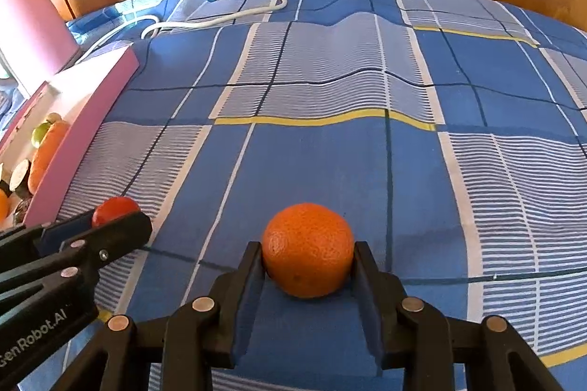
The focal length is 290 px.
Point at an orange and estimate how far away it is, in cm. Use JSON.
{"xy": [309, 243], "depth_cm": 10.3}
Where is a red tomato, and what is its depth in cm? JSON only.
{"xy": [115, 207], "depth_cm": 13.1}
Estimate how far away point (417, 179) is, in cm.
15.7
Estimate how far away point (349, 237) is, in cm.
11.1
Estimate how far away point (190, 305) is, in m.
0.074
